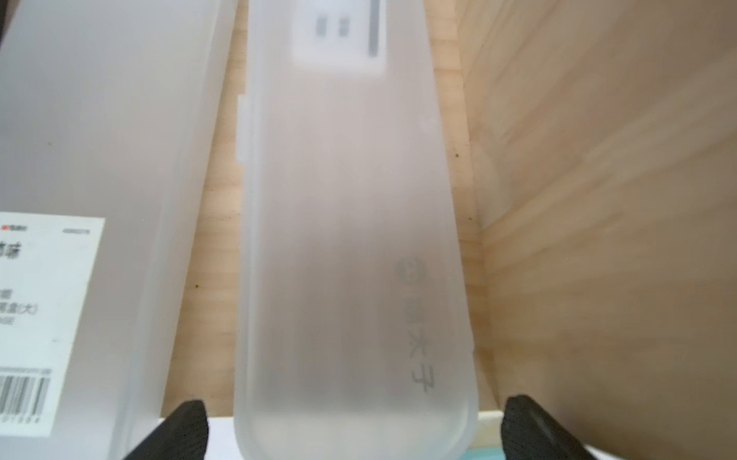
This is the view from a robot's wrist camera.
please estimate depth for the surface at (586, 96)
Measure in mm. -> Roughly 88 millimetres from the viewpoint.
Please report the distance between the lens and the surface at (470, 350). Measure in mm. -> Depth: 115 millimetres.
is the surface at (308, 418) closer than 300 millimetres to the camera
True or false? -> true
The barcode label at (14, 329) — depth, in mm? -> Looks like 93 millimetres.
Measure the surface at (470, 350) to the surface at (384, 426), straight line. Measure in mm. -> Best guess: 35 millimetres.
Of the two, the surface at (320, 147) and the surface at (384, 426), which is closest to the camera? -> Going with the surface at (384, 426).
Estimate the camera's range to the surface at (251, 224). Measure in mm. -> 114 millimetres, roughly.
